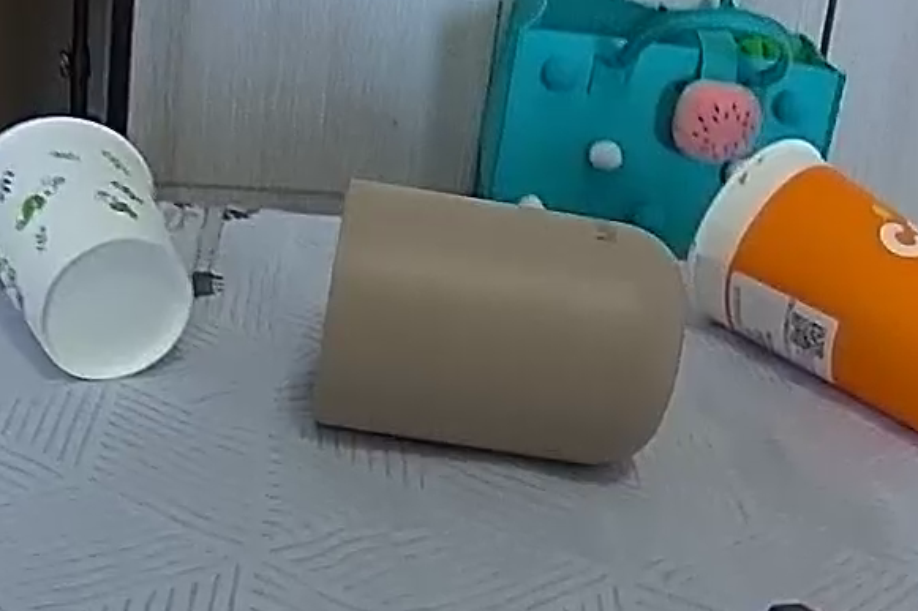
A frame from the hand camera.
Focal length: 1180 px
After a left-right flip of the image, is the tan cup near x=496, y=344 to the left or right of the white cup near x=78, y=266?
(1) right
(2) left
2
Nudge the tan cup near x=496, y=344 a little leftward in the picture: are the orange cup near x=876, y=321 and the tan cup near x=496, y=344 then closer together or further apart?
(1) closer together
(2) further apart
2
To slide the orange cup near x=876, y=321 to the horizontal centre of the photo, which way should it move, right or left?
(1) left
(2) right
1
